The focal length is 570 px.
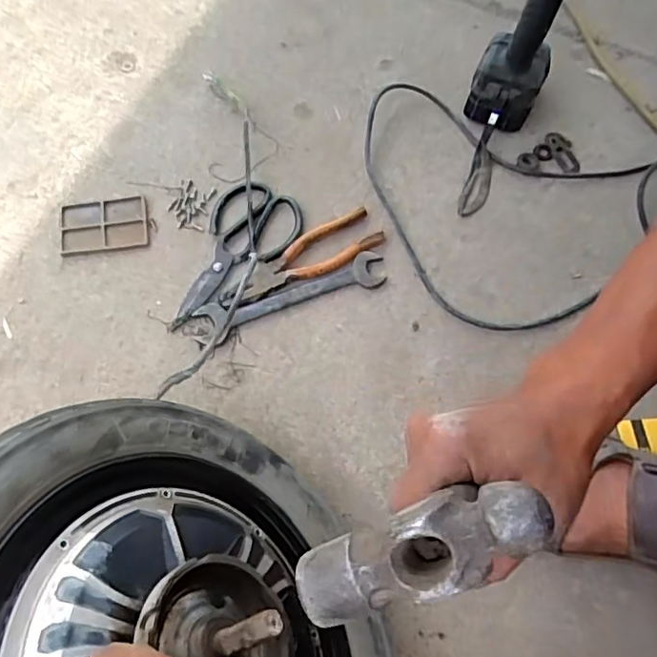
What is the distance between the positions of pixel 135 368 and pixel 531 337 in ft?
1.35

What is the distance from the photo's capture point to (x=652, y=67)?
0.74 meters

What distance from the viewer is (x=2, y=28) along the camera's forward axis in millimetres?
690

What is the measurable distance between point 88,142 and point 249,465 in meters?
0.45

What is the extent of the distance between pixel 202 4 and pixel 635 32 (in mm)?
556

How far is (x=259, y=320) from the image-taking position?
0.60 metres

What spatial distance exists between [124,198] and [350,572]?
20.49 inches

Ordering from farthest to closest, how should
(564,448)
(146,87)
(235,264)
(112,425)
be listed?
1. (146,87)
2. (235,264)
3. (112,425)
4. (564,448)

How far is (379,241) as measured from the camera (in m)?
0.64

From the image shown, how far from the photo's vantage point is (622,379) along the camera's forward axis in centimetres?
33.2

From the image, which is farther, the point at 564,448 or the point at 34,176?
the point at 34,176

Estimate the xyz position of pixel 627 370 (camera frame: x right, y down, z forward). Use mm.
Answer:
(163, 22, 334)

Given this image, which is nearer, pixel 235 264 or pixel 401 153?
pixel 235 264

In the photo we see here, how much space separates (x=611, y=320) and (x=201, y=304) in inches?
15.25

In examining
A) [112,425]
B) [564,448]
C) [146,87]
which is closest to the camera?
[564,448]

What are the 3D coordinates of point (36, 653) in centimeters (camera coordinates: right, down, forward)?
(-15.4, 16.9, 29.8)

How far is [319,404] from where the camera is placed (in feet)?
1.90

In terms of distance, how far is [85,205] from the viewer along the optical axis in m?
0.63

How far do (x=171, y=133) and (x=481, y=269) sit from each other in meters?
0.40

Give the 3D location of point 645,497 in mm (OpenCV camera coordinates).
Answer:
(255, 135, 500)

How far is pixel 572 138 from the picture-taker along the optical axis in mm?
697

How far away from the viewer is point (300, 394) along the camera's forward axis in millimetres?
581

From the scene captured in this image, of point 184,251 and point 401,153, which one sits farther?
point 401,153
